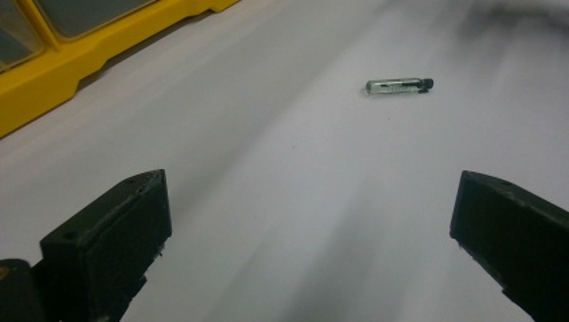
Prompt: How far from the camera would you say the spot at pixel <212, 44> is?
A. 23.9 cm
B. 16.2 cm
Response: A

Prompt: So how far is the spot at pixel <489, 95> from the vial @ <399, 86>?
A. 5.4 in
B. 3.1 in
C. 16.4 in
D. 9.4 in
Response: B

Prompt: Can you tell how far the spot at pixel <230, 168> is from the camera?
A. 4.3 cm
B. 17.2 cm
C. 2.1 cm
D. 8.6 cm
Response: B

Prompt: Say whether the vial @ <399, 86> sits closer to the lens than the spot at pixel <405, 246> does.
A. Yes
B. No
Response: B

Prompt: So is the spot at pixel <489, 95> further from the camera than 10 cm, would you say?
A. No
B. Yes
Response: B

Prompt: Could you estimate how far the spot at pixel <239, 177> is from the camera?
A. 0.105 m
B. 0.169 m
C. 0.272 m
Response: B

